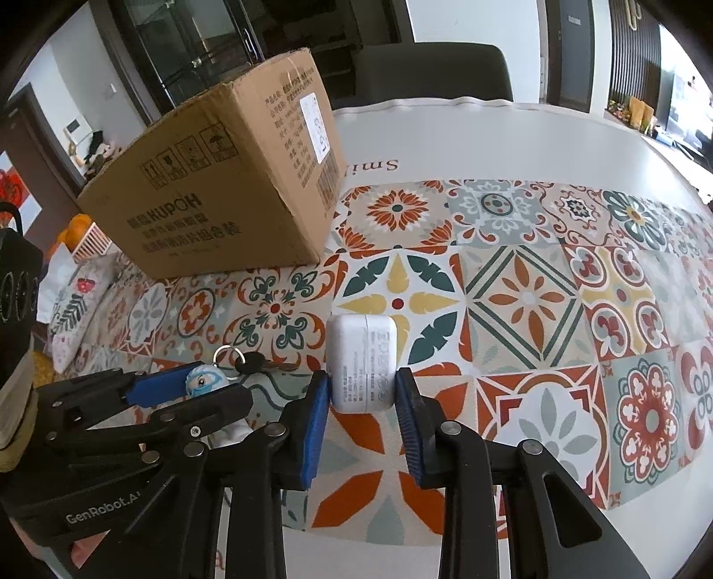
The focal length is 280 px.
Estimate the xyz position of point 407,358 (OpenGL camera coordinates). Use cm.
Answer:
(2.8, -3.1, -16.0)

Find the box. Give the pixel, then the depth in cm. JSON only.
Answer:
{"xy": [223, 187], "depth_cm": 14.6}

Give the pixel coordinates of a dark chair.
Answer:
(428,71)

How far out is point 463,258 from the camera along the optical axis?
0.618 feet

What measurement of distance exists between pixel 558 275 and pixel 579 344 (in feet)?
0.182

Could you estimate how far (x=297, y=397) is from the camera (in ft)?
0.527

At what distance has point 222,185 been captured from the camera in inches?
5.67

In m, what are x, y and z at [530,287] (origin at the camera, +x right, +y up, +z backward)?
(0.118, 0.013, -0.164)

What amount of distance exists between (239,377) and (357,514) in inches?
4.72

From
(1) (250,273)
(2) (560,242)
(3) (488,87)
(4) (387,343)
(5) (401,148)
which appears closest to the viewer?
(4) (387,343)

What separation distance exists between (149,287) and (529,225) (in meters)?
0.414

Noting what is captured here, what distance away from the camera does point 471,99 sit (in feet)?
1.172

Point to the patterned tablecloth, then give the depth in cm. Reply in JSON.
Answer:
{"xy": [535, 303], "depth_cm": 15.8}

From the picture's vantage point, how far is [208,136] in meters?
0.112

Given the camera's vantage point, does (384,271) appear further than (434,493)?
Yes

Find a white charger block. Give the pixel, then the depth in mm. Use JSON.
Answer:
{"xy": [363, 352], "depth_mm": 110}

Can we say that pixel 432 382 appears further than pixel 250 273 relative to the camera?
No

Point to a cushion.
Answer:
(80, 303)

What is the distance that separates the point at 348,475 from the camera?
0.429ft

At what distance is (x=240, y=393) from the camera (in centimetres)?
12.2

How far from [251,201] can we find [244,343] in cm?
10.1

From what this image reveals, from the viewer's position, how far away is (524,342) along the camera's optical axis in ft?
0.482
